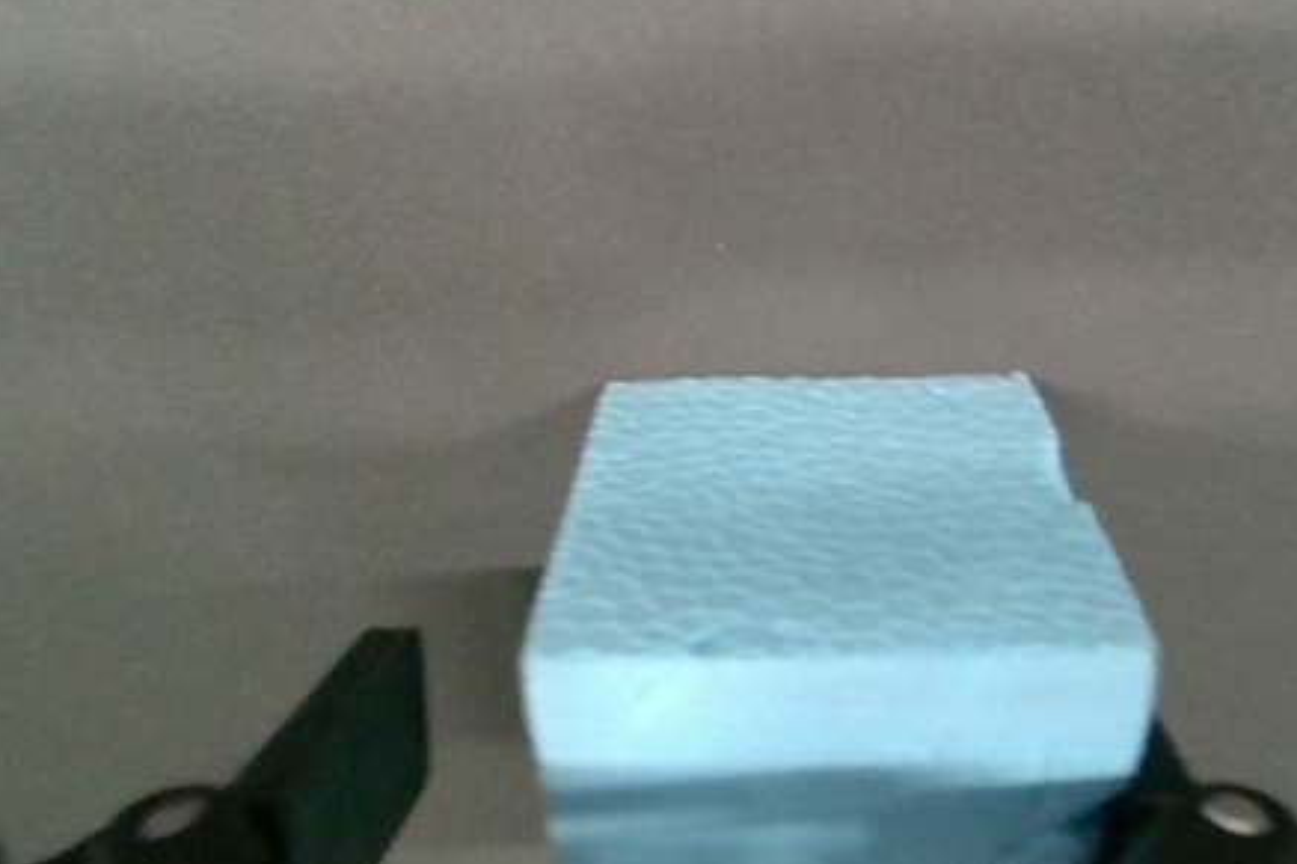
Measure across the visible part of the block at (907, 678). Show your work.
Real size ≈ 5.5 cm
Endpoints: (523, 678), (1153, 678)
Size in the image = 1153 - 523 = 630 px
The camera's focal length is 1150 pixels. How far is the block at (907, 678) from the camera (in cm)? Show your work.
Distance from the camera = focal length * real size / size in the image = 1150 * 5.5 / 630 = 10.0 cm
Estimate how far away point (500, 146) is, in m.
0.142
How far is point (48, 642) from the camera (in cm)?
16.4
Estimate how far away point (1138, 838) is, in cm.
10.6
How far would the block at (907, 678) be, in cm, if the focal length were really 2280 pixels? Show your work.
Distance from the camera = focal length * real size / size in the image = 2280 * 5.5 / 630 = 19.9 cm
